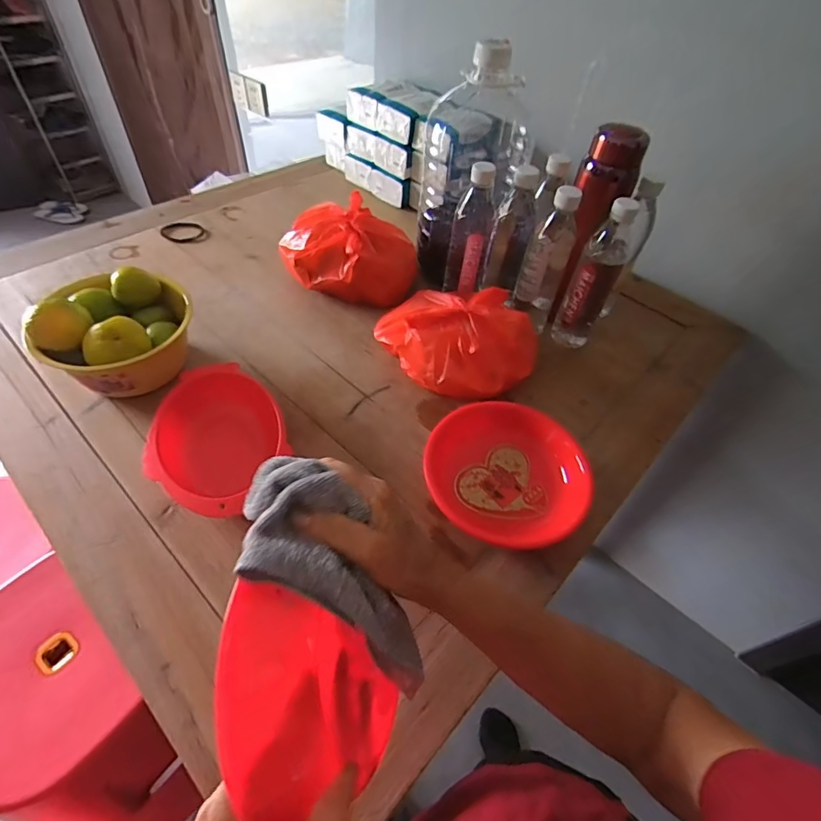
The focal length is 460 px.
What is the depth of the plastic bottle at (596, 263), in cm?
65.6
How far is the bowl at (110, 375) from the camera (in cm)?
59.4
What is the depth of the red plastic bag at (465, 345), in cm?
66.0
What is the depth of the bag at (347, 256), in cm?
74.6
